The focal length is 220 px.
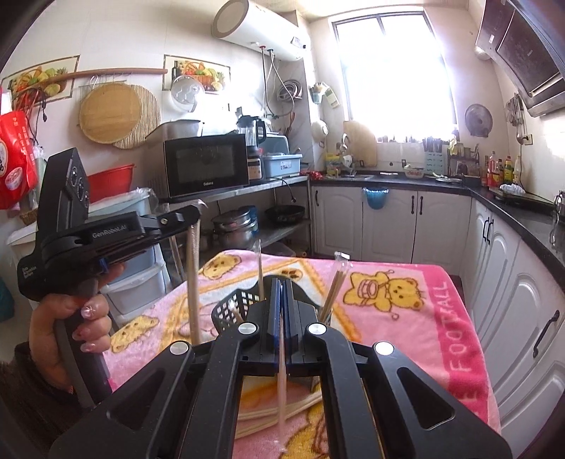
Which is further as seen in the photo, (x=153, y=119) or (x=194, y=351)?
(x=153, y=119)

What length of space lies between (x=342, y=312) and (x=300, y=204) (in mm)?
1411

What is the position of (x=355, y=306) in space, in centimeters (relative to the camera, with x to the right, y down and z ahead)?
(17.4, 17.2, 46.2)

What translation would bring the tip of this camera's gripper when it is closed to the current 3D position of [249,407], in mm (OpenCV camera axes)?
(-48, 228, 117)

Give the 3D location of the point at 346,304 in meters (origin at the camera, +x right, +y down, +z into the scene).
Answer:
(0.155, 0.170, 0.473)

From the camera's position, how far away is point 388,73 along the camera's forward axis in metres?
1.529

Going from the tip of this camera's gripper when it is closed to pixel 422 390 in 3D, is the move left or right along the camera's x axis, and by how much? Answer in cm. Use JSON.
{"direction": "right", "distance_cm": 4.5}

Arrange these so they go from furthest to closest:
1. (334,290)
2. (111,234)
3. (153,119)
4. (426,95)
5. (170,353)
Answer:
(426,95)
(153,119)
(334,290)
(111,234)
(170,353)

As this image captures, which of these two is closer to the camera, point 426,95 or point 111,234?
point 111,234

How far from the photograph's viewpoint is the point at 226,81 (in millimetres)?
1339

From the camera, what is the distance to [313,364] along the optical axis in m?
0.067

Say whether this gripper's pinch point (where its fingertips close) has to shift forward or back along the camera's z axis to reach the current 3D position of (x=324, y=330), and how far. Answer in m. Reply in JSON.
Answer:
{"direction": "back", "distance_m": 0.050}

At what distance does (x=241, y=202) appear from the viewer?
5.396 feet

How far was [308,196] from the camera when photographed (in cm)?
171.6

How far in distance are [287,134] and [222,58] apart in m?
0.947

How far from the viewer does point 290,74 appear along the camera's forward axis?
1691 millimetres

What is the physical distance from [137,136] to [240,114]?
0.849 metres

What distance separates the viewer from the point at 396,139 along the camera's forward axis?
1.690 meters

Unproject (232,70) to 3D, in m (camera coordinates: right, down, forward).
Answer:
(-0.388, -1.303, 1.351)

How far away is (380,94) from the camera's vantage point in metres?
1.664

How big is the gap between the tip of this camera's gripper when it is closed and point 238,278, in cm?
54.7

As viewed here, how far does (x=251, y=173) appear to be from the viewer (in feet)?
4.052

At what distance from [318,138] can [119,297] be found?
1976mm

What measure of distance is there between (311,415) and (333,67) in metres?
2.562

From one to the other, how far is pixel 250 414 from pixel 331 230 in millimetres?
1603

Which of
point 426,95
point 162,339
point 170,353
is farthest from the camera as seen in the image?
point 426,95

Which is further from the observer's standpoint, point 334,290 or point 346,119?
point 346,119
